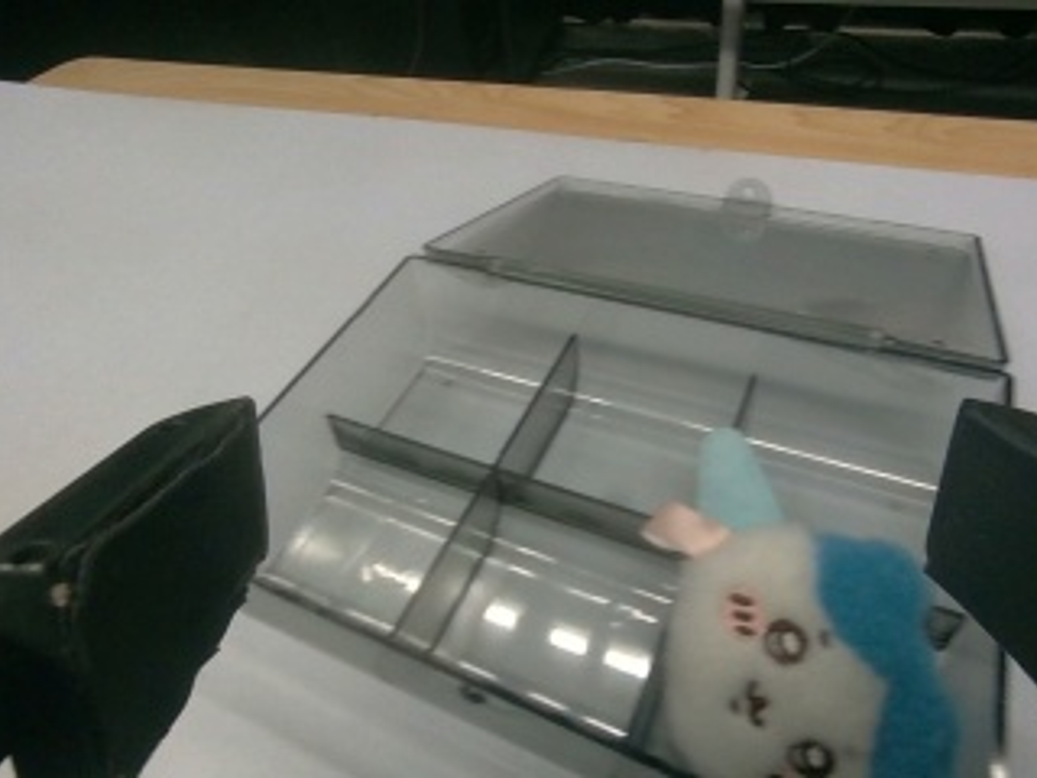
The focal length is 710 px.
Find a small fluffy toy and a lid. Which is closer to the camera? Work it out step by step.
Small fluffy toy: pixel (805, 695), depth ≈ 13.2 cm
Lid: pixel (850, 283), depth ≈ 27.2 cm
Comparison: 13.2 < 27.2
Closer to the camera: small fluffy toy
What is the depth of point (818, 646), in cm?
13.3
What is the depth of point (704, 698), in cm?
14.3
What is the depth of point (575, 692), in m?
0.178
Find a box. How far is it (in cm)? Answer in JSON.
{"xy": [617, 319], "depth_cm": 22.8}
